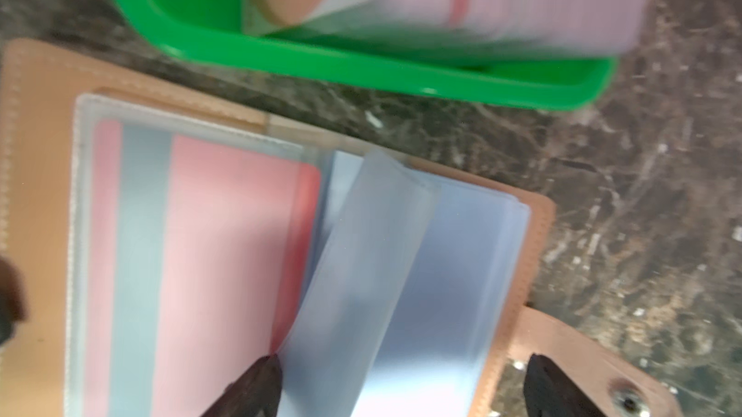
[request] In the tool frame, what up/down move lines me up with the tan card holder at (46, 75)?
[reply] Up: 78 mm
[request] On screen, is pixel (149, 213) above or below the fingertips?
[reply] Above
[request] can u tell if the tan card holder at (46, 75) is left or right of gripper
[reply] Left
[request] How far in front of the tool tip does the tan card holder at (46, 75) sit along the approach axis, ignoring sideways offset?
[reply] 21 mm
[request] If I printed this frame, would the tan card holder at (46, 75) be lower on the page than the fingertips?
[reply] No
